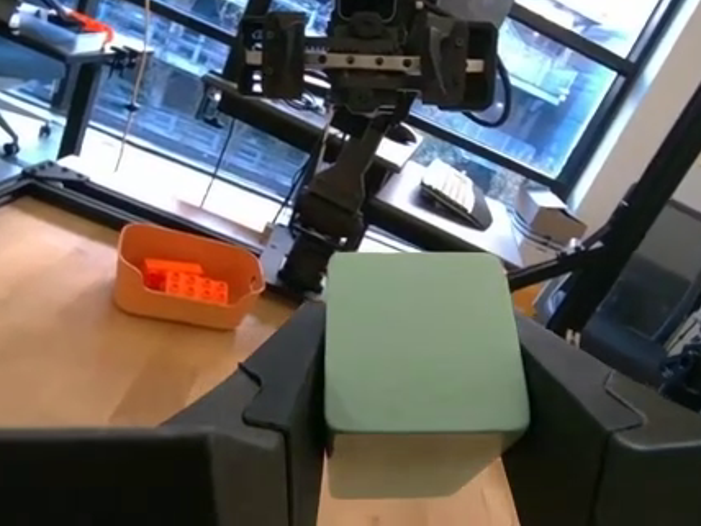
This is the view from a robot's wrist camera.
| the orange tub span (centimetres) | 15 |
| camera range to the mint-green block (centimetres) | 8 |
